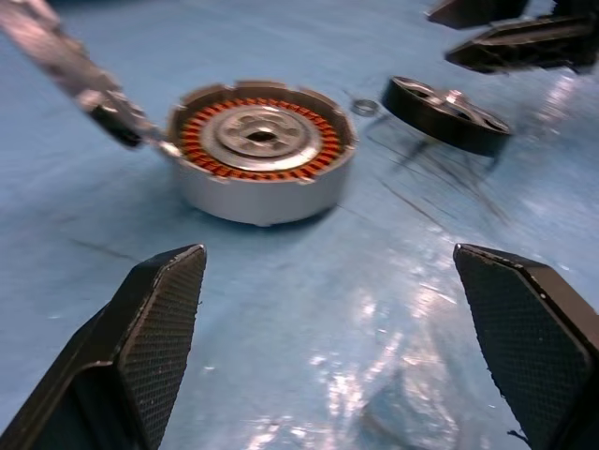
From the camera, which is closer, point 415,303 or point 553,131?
point 415,303

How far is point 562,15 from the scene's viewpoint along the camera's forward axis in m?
0.21

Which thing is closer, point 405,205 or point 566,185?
point 405,205

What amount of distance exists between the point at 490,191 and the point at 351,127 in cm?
9.4

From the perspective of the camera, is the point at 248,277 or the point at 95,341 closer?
the point at 95,341

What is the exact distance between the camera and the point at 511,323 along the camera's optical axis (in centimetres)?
7.5

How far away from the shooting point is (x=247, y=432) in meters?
0.11

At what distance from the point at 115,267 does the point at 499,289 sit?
13.6 centimetres

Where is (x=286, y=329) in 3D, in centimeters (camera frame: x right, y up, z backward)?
(-0.5, -3.7, -13.5)

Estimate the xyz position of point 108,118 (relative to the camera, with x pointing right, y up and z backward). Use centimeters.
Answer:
(-5.6, 3.2, -10.6)

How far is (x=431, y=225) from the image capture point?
7.22 inches

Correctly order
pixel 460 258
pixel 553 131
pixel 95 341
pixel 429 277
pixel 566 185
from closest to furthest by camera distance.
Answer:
pixel 95 341 < pixel 460 258 < pixel 429 277 < pixel 566 185 < pixel 553 131

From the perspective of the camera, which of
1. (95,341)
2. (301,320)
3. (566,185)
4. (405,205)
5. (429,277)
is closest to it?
(95,341)

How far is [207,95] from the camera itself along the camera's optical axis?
0.612 ft

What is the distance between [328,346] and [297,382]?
1.7 cm

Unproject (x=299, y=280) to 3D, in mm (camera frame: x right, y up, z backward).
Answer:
(-1, -21, -151)

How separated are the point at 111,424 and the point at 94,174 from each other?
15.8 centimetres

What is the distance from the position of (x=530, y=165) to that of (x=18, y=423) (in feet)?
0.87

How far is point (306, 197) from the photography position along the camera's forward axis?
0.16m

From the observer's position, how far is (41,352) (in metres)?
0.12

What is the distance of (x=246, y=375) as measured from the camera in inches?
4.82

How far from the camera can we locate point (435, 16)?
10.98 inches

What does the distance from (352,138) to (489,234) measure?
8.4 cm
